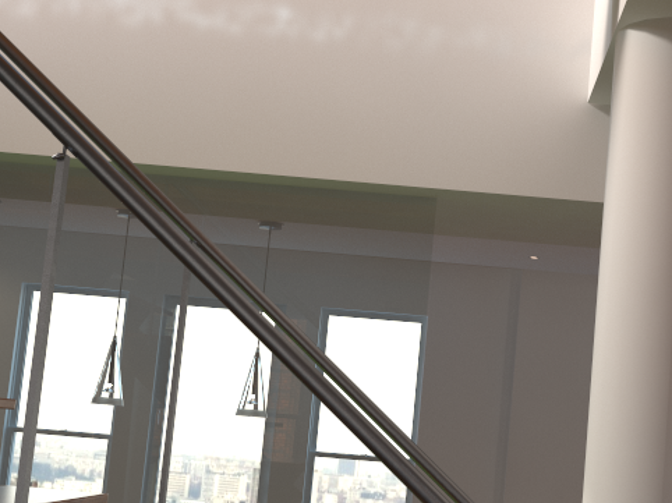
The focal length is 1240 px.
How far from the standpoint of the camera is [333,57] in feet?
12.8

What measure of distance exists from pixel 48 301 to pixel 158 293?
229 centimetres

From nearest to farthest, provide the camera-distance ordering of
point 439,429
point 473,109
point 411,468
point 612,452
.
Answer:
point 411,468 < point 612,452 < point 473,109 < point 439,429

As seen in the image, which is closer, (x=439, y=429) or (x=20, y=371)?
(x=20, y=371)

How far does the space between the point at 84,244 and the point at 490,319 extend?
4810 millimetres

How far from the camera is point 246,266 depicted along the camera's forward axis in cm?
397

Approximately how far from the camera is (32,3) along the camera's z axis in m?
4.01

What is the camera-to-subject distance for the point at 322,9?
3916mm

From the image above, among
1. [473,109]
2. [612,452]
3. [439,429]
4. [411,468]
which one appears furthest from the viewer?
[439,429]

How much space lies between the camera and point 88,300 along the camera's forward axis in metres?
4.00

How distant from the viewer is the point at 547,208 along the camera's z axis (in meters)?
3.92

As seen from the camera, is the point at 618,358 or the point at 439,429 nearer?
the point at 618,358

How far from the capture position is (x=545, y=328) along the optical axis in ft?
27.1

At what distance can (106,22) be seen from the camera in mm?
3975

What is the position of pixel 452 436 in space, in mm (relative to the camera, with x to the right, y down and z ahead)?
(789, 1263, 8352)

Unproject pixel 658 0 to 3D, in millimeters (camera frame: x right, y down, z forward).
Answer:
(760, -594, 2878)

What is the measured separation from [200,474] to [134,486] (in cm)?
20

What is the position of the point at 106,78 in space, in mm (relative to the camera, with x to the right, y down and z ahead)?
(-700, -531, 3946)

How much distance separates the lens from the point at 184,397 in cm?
392

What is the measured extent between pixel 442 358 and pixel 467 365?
179 mm

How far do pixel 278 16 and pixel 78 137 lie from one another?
2.29 metres

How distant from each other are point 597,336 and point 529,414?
531 cm
